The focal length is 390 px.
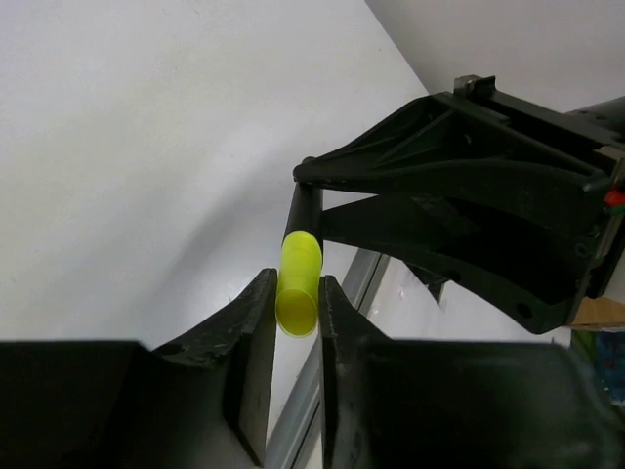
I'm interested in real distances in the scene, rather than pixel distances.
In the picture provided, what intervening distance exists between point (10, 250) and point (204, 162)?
17.8 centimetres

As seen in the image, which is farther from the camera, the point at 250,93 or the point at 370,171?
the point at 250,93

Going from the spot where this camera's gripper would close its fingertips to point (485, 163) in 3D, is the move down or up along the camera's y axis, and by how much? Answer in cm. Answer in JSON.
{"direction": "up", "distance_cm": 4.4}

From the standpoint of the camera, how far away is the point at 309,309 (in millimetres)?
126

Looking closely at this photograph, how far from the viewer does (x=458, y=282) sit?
17.8 cm

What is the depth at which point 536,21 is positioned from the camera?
1.965 feet

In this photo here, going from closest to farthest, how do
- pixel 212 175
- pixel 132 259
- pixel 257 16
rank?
1. pixel 132 259
2. pixel 212 175
3. pixel 257 16

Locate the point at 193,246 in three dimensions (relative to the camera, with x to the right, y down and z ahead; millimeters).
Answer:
(-111, 8, 359)

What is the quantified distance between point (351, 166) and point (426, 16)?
2.050 ft

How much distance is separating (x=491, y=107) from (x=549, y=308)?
9.1 cm

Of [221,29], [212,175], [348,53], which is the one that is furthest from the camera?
[348,53]

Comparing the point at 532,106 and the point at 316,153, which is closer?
the point at 532,106

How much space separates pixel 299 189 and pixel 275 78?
0.34 m

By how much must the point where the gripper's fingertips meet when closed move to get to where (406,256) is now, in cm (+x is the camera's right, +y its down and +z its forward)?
(5.2, -0.8, 3.6)

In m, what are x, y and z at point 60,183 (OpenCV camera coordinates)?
(-0.199, -0.043, 0.299)

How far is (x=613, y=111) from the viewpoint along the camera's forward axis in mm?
166

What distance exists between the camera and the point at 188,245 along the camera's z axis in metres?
0.36

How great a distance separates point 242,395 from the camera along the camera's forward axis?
70 millimetres

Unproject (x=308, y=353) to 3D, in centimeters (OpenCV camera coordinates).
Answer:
(-0.5, 12.5, 41.7)

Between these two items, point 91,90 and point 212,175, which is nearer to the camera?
point 91,90

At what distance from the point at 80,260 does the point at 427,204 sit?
0.860 feet

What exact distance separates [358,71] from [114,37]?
35.2 cm

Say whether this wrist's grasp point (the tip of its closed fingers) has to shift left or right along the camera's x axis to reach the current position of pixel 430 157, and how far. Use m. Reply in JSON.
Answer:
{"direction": "right", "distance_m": 0.060}

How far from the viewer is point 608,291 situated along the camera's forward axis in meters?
0.15

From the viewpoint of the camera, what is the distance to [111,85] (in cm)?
34.2

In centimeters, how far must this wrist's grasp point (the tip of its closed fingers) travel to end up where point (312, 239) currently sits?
1.7

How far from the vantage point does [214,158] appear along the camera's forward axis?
0.39 meters
